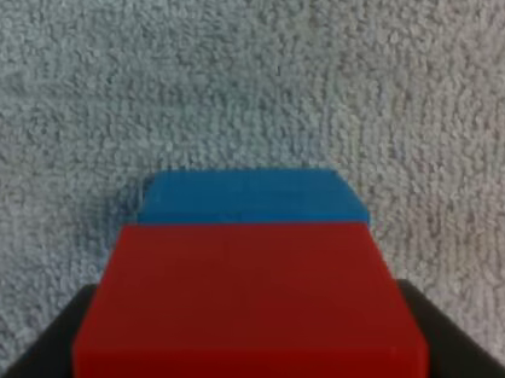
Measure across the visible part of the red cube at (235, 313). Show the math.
Physical span ≈ 4.0 cm
Edge pixels: (88, 313), (410, 313)
Apparent span = 410 - 88 = 322 px
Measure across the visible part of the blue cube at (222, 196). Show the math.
Physical span ≈ 3.8 cm
Edge pixels: (144, 197), (355, 195)
Apparent span = √((355 - 144)² + (197 - 195)²) = 211 px
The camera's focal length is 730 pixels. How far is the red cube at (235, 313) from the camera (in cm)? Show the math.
Distance = focal length × physical span / apparent span = 730 × 4.0 / 322 = 9.1 cm
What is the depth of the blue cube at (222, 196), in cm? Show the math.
Distance = focal length × physical span / apparent span = 730 × 3.8 / 211 = 13.1 cm
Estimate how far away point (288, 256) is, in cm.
10.7
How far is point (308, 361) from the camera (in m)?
0.085
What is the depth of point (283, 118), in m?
0.165
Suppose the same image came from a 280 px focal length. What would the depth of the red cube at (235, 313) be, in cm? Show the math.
Distance = focal length × physical span / apparent span = 280 × 4.0 / 322 = 3.5 cm
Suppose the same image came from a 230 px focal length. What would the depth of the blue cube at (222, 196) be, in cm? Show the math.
Distance = focal length × physical span / apparent span = 230 × 3.8 / 211 = 4.1 cm
